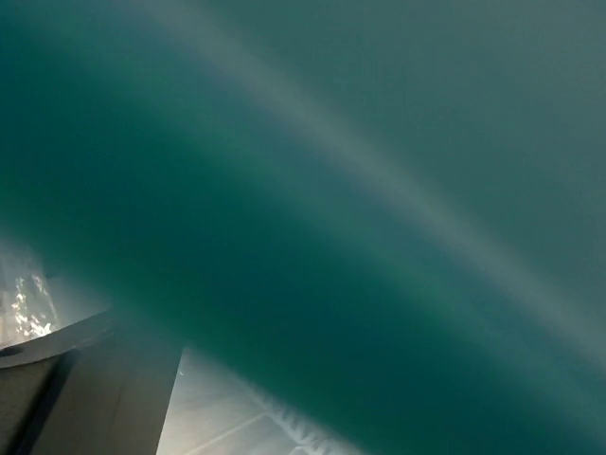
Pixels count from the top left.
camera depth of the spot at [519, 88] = 17.2 cm.
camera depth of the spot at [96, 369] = 8.0 cm.
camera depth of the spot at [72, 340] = 8.1 cm.
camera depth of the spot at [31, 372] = 6.2 cm.
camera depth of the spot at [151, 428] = 11.0 cm.
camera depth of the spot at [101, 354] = 8.3 cm.
